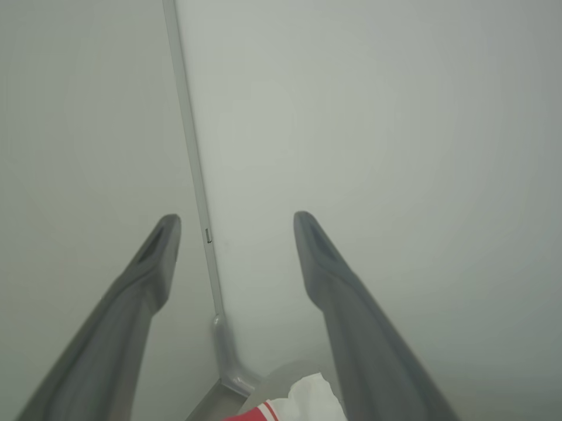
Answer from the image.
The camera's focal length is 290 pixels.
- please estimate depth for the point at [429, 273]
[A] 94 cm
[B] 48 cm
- [B] 48 cm
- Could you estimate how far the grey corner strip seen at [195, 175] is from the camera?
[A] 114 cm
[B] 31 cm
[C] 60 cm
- [C] 60 cm
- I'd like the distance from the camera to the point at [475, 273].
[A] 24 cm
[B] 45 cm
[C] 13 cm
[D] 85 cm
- [B] 45 cm
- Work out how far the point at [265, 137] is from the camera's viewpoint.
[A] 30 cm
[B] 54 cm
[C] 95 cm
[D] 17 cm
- [B] 54 cm
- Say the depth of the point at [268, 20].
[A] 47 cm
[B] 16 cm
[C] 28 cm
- [A] 47 cm
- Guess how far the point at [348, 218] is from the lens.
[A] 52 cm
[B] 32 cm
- [A] 52 cm
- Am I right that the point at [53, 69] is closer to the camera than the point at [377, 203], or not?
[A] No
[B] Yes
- [B] Yes
